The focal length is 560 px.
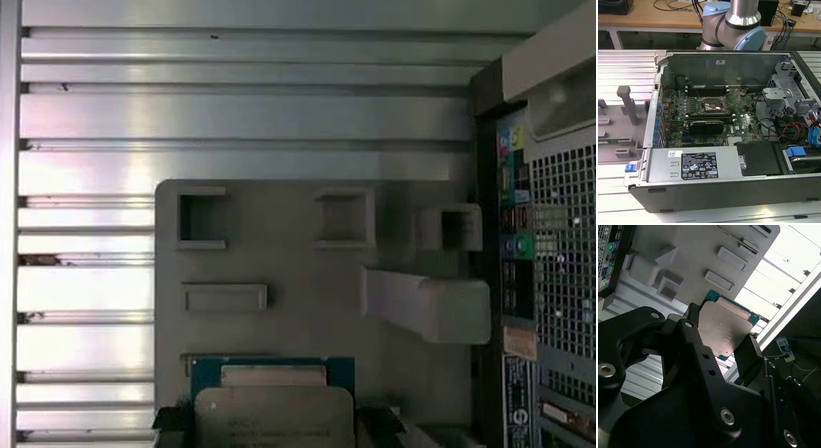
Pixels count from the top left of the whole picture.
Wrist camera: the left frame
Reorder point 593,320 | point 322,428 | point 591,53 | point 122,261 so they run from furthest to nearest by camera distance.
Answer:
point 122,261 → point 593,320 → point 591,53 → point 322,428

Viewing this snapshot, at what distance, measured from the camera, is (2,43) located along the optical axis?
1.211 feet

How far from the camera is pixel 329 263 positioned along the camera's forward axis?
1.282ft

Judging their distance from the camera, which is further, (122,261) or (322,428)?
(122,261)

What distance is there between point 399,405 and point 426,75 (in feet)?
0.766

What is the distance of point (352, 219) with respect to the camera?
392 mm

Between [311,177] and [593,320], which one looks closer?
[593,320]

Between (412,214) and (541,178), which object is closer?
(541,178)

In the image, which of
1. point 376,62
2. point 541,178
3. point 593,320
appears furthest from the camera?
point 376,62

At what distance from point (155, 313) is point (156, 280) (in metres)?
0.022

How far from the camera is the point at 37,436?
368mm

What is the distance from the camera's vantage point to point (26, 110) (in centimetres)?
37.0

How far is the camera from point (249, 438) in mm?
144

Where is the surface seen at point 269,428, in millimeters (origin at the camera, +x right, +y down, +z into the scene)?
(-8, 53, 145)

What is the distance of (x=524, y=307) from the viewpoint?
0.370m

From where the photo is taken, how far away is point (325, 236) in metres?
0.391

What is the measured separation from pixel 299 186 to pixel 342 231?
0.043m

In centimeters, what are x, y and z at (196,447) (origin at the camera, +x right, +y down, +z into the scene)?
(-2.6, 5.7, 14.3)

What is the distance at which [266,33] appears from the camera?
0.398 metres

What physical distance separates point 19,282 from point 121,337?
3.13 inches

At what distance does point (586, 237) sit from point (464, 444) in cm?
15.9

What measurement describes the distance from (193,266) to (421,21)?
9.40 inches

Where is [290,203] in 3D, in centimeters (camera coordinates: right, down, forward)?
(-0.6, -1.4, 38.8)
